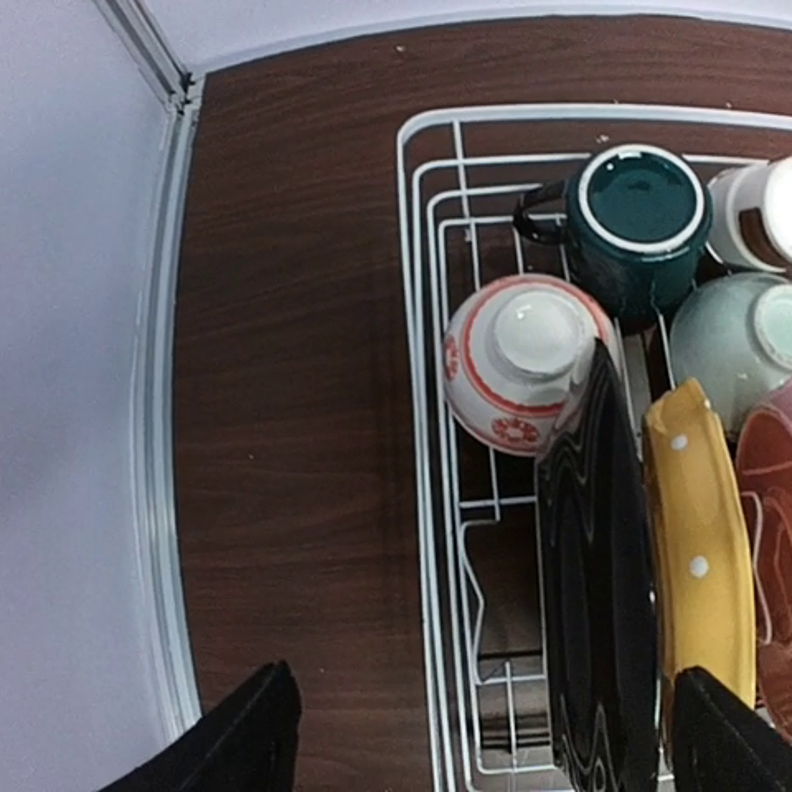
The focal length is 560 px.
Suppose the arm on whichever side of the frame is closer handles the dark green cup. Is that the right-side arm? Yes
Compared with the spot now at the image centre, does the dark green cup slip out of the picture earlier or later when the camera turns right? Later
